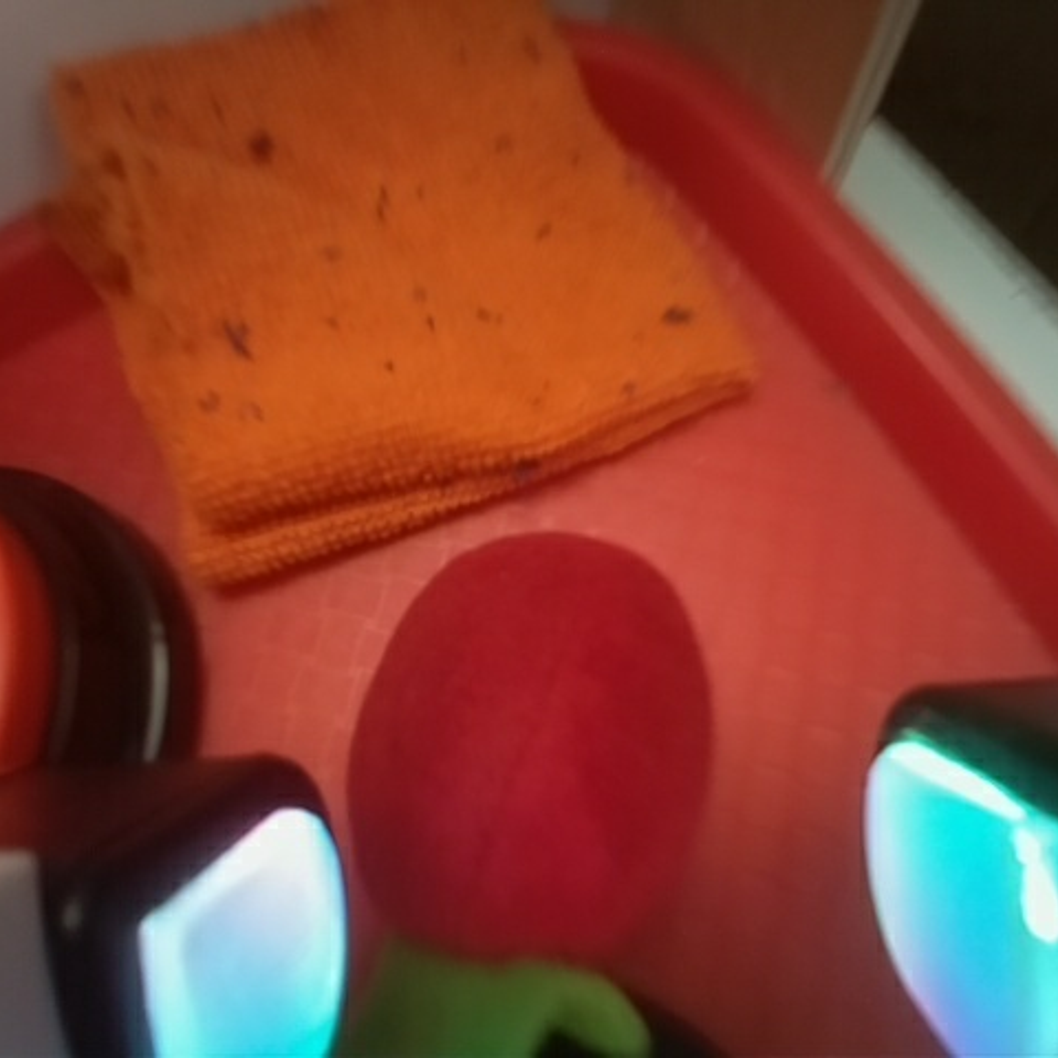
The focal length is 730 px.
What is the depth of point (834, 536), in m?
0.13
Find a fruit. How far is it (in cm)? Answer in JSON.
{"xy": [527, 739], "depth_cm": 7.9}
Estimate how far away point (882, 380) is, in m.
0.14
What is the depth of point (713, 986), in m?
0.11
